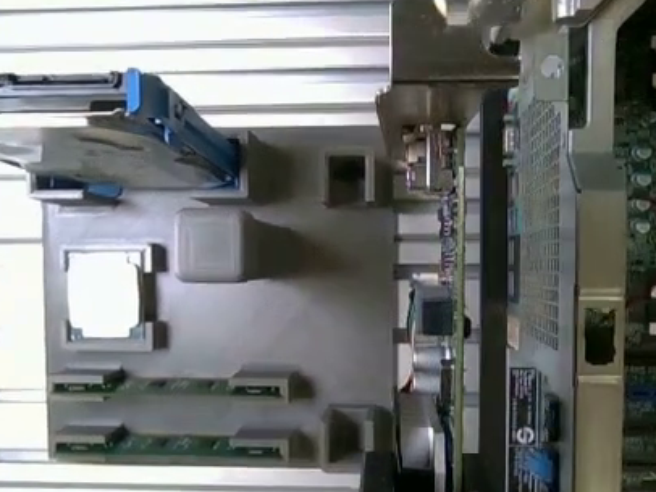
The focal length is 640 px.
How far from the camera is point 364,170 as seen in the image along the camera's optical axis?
1.179 ft

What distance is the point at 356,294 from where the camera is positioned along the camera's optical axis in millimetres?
386

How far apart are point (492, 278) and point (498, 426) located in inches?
3.47

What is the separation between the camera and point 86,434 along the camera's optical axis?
377mm

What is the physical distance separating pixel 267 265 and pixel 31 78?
5.60 inches

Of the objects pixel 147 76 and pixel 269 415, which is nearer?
pixel 147 76

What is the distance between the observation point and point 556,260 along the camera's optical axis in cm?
24.3

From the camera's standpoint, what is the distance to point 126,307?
38.6 cm

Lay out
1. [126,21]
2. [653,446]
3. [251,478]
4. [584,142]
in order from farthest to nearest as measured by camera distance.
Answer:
1. [126,21]
2. [251,478]
3. [653,446]
4. [584,142]

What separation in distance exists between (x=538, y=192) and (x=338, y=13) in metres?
0.19

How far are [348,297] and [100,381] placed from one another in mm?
153

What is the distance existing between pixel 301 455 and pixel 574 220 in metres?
0.23

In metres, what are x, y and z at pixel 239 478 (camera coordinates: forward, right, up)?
(0.395, -0.056, -0.147)

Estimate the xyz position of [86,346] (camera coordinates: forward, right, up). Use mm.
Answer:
(389, -145, -61)

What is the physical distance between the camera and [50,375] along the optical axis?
0.38 m

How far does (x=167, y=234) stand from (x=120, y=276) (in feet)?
0.12

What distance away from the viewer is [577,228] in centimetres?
21.2

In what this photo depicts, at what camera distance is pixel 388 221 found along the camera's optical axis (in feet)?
1.27

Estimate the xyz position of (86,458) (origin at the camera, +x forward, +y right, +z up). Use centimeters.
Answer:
(37.5, -14.3, -12.6)

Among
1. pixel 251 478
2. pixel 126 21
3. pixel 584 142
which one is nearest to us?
pixel 584 142

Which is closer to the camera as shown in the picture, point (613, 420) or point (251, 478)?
point (613, 420)

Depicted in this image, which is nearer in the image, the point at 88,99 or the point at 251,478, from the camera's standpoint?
the point at 88,99

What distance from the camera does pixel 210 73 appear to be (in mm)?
412
